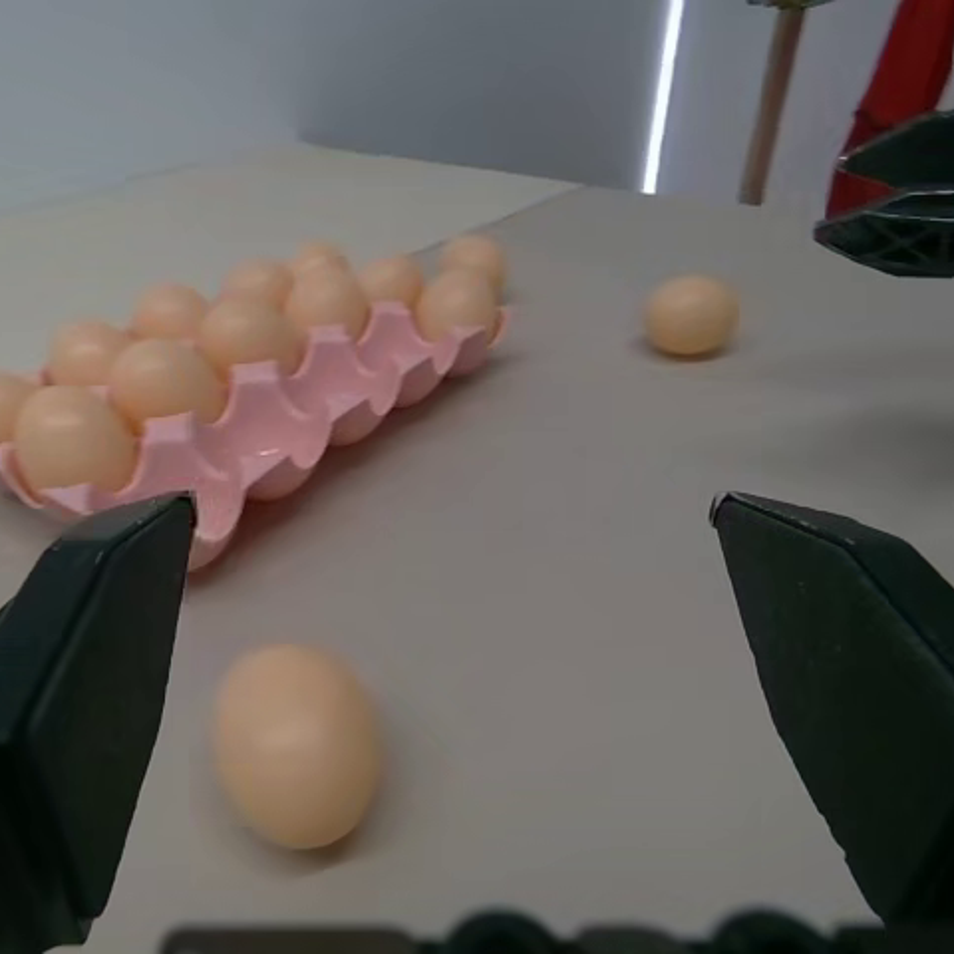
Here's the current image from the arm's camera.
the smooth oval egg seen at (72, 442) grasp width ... 3.9 cm.
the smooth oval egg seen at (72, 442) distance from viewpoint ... 26.2 cm.
